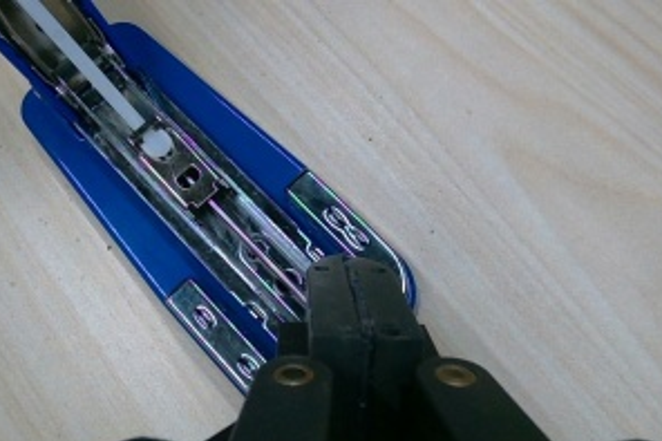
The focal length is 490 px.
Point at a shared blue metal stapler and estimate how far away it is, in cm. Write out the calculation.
Location: (220, 218)
Endpoints: (101, 221), (231, 108)
Size in the image = sqrt((231 - 101)^2 + (221 - 108)^2) = 172 px
Physical size: about 5.1 cm
Distance from the camera = focal length * physical size / size in the image = 490 * 5.1 / 172 = 14.5 cm
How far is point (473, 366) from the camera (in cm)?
7.4
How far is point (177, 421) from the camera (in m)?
0.138
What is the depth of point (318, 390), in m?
0.068
